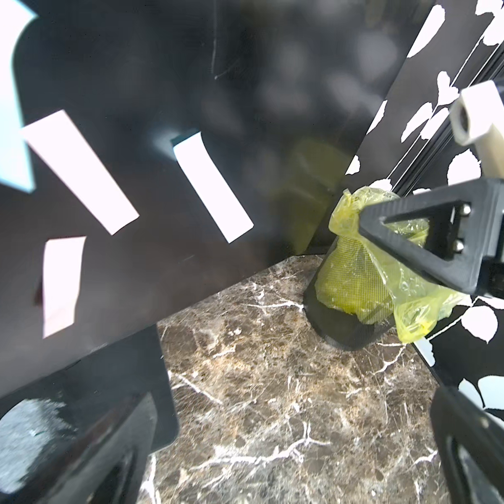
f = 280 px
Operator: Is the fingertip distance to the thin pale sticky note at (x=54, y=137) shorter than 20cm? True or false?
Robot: True
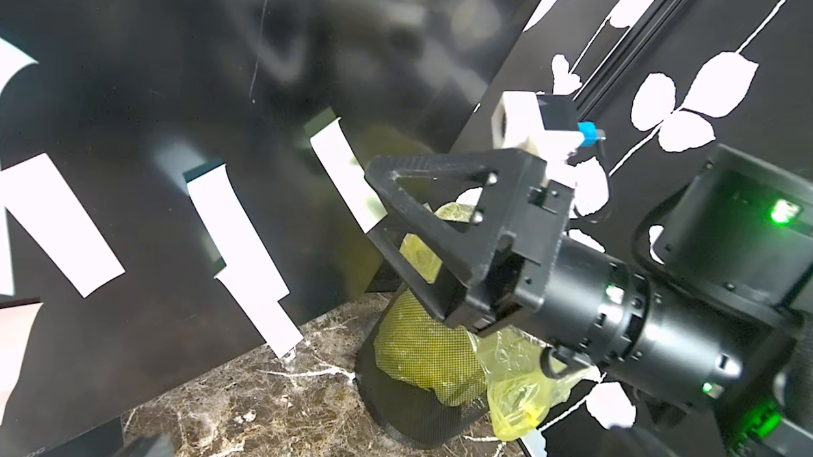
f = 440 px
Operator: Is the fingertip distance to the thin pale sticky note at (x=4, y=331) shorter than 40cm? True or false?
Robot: True
